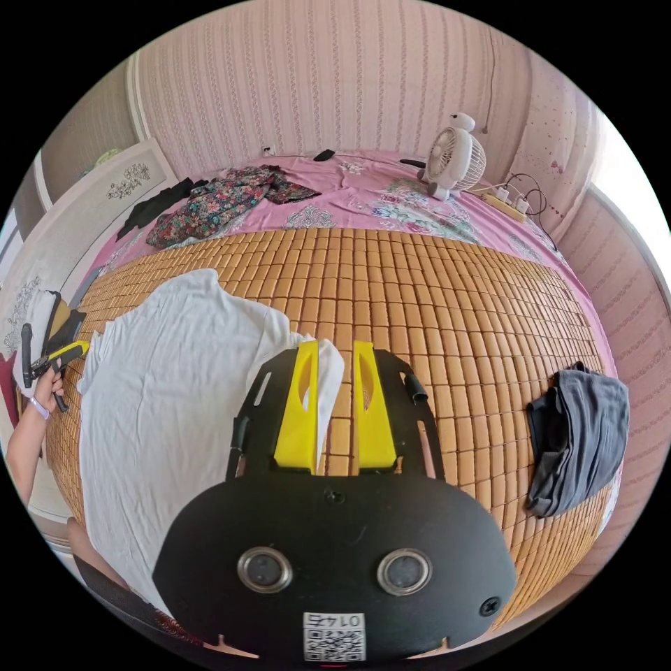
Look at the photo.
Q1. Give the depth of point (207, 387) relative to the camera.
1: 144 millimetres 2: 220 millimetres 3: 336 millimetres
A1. 2: 220 millimetres

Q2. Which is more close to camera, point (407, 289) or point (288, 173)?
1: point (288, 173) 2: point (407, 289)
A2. 2: point (407, 289)

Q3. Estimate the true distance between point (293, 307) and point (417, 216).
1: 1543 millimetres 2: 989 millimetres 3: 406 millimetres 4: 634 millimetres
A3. 3: 406 millimetres

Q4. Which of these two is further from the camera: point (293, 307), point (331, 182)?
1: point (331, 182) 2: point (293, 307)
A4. 1: point (331, 182)

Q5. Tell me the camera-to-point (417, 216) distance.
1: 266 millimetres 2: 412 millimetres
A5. 2: 412 millimetres

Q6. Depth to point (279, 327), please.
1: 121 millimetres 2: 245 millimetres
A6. 2: 245 millimetres

